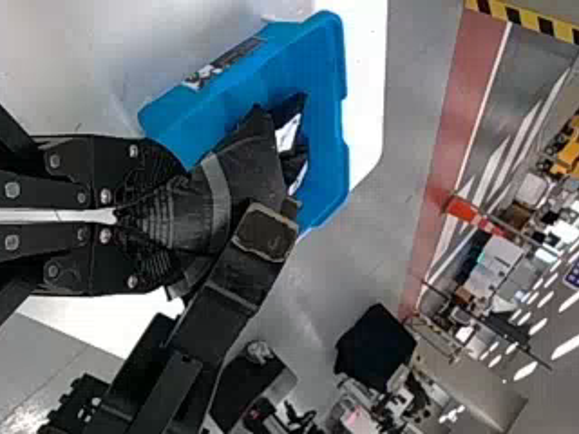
(1) Depth to the surface at (71,49), please.
(A) 24.1 inches (B) 12.0 inches
Solution: B
(2) Measure how far the surface at (192,105) and the surface at (71,93) are from each other.
(A) 2.7 inches (B) 3.8 inches
Solution: B
(3) Quick one: the surface at (409,165) or the surface at (71,93), which is farther out from the camera?
(A) the surface at (409,165) (B) the surface at (71,93)
Solution: A
(4) Tell me the distance from the camera to the surface at (257,377).
(A) 74.2 inches (B) 110.6 inches
Solution: B
(5) How far away does the surface at (357,47) sit from the point where this was shot?
(A) 11.4 inches (B) 21.7 inches (C) 41.2 inches
Solution: B
